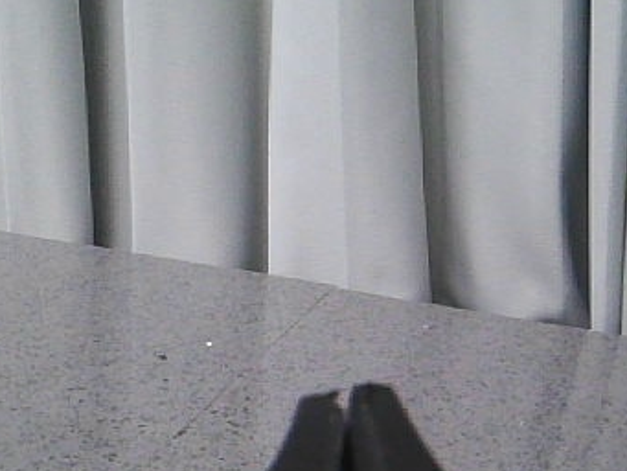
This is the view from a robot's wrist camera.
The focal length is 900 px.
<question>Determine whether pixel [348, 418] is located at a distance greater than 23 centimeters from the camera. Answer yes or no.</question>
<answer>No.</answer>
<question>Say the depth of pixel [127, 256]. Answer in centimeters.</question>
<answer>Roughly 72.4 centimeters from the viewpoint.</answer>
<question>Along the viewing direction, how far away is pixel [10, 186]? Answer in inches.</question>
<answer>Pixel [10, 186] sits about 30.0 inches away.</answer>
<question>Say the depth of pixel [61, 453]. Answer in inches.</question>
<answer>Maybe 17.1 inches.</answer>
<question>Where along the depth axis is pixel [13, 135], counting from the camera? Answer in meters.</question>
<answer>About 0.743 meters from the camera.</answer>
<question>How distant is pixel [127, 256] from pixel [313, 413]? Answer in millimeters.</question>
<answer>About 637 millimeters apart.</answer>
